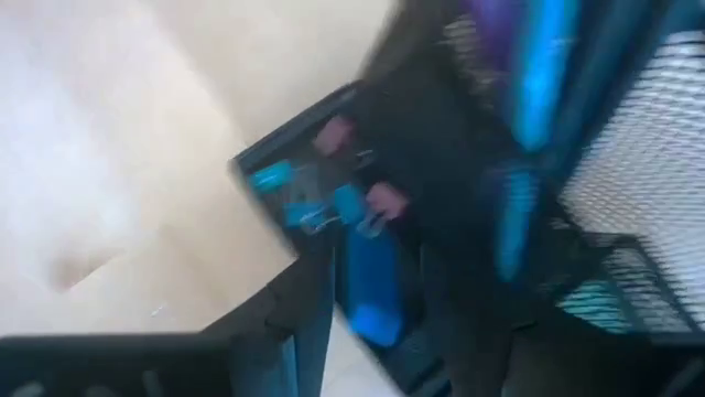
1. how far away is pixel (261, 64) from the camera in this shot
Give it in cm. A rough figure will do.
around 16 cm
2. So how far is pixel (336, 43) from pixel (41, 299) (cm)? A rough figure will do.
around 16 cm
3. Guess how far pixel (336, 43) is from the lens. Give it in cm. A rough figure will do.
around 16 cm
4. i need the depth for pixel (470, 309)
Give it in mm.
around 72 mm
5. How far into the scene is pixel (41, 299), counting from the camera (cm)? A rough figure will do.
around 14 cm
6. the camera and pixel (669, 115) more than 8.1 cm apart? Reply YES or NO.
YES
